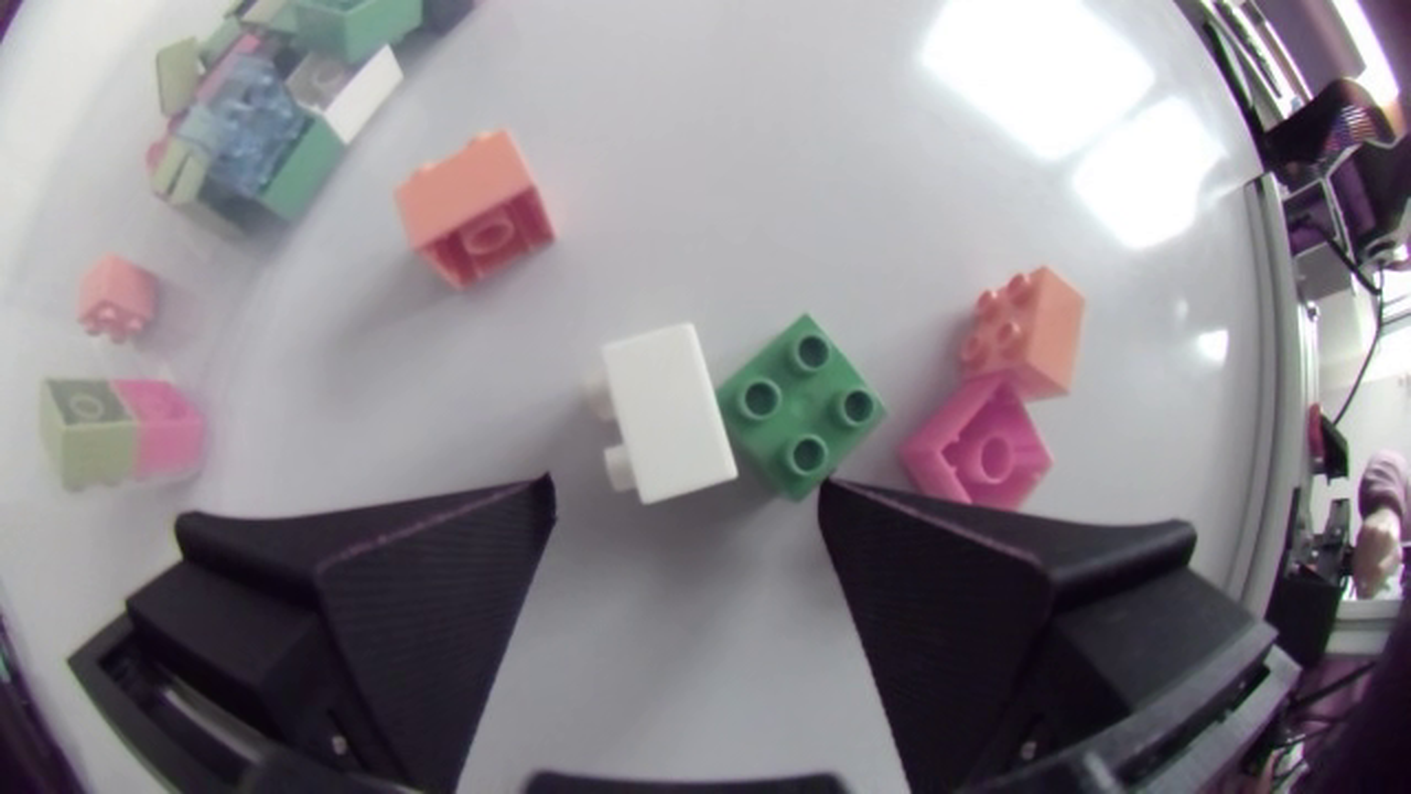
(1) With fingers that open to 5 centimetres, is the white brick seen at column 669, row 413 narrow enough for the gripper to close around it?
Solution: Yes
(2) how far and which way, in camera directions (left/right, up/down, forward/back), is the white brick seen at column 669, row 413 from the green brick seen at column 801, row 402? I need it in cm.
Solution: 2.9 centimetres to the left; 0.1 centimetres down; 1.4 centimetres back
